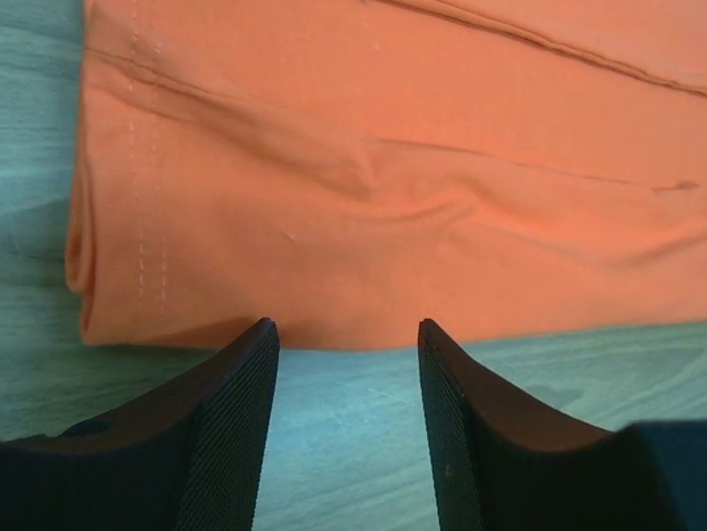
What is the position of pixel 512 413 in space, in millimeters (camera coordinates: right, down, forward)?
(25, 23, 80)

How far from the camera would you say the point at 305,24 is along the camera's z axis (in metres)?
0.178

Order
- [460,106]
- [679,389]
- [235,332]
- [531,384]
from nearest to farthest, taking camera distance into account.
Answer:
[235,332] < [460,106] < [531,384] < [679,389]

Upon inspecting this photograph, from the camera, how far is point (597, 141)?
10.59 inches

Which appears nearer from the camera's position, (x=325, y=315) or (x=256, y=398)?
(x=256, y=398)

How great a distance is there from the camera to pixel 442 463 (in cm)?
10.4

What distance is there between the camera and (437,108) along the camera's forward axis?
0.210m

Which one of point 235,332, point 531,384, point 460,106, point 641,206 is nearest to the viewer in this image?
point 235,332

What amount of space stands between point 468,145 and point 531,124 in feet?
0.142

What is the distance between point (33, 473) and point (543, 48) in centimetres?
26.2

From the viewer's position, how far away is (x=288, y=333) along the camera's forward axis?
0.566ft

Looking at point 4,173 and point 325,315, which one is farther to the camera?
point 325,315

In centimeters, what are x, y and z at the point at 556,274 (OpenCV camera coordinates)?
(9.4, 0.4, 23.7)

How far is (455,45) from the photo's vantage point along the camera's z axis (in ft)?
0.705

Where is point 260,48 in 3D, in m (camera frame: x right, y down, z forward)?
(-0.030, -0.071, 0.169)

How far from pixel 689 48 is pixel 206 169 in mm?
320

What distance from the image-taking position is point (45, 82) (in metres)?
0.138

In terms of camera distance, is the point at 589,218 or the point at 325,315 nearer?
the point at 325,315

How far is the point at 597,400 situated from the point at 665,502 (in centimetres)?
27.3

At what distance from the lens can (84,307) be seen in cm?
13.5

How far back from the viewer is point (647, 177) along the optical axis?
0.295 meters

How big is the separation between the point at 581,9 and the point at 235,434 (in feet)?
0.874

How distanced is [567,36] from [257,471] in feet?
0.795
